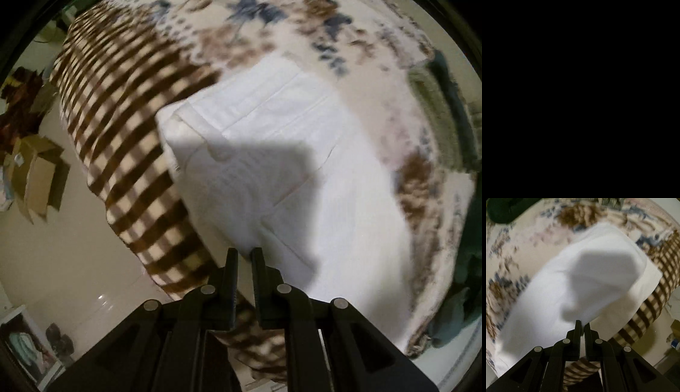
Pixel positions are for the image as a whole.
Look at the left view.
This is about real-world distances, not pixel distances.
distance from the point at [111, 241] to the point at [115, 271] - 12.4 centimetres
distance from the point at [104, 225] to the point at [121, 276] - 20.0 centimetres
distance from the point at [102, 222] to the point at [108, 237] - 5.8 centimetres
